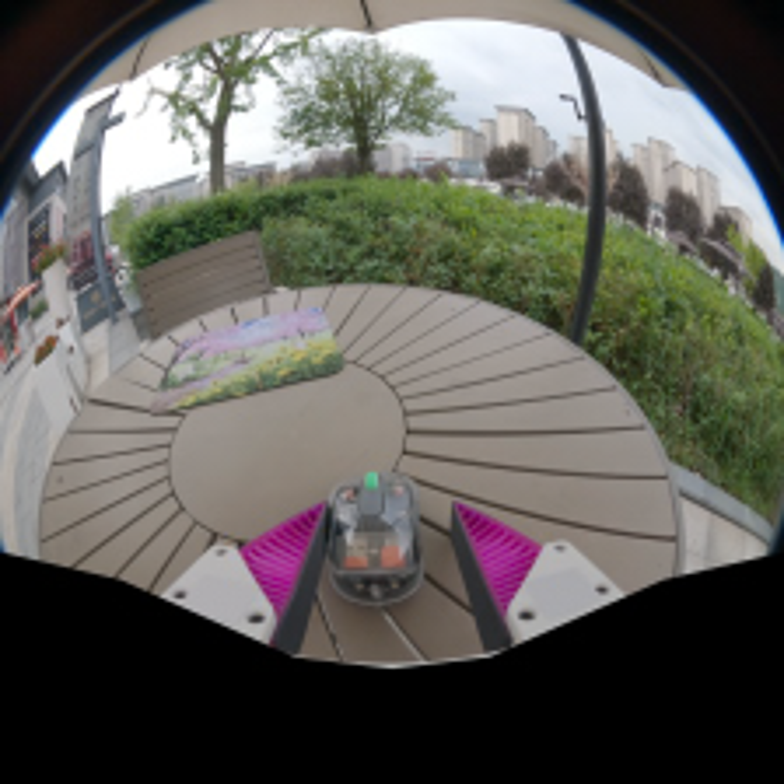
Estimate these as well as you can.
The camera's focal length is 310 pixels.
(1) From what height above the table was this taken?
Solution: Around 204 millimetres
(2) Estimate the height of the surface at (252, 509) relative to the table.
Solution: Around 0 millimetres
